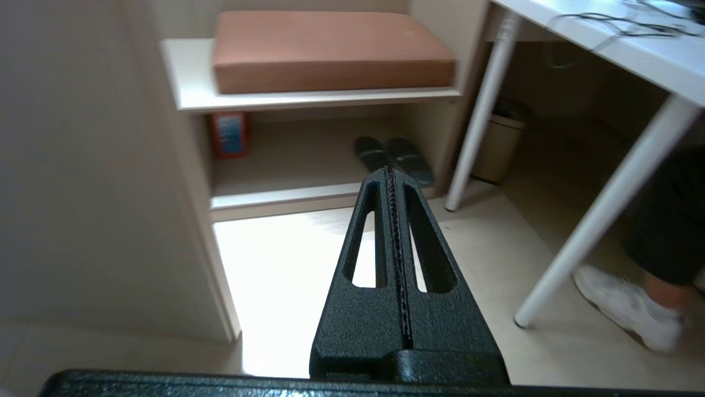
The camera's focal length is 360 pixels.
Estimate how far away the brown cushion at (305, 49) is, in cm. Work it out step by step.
Real size ≈ 68.0 cm
Edge pixels: (214, 53), (443, 45)
Apparent size = sqrt((443 - 214)^2 + (53 - 45)^2) = 229 px
Distance from the camera = focal length * real size / apparent size = 360 * 68.0 / 229 = 106.9 cm
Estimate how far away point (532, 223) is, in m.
1.294
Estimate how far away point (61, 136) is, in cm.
51.6
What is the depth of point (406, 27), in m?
1.206
